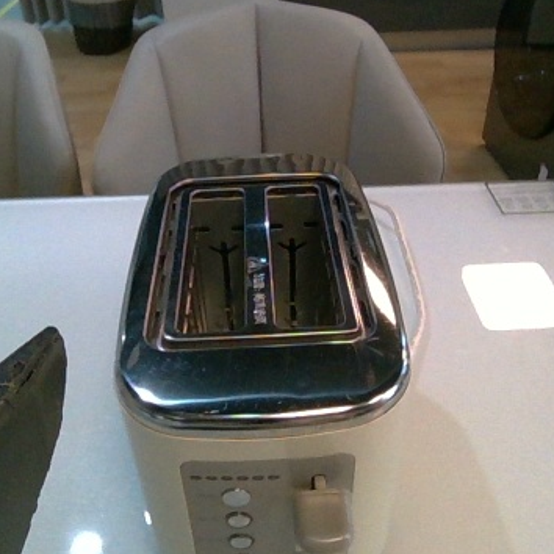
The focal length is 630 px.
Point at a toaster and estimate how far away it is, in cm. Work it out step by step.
Location: (263, 351)
Edge pixels: (116, 368), (409, 368)
Size in pixels = 409 - 116 = 293 px
Physical size ~ 14.3 cm
Distance = focal length * physical size / size in pixels = 630 * 14.3 / 293 = 30.7 cm
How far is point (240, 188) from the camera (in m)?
0.45
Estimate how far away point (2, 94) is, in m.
0.93
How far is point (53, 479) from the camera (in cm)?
45.8
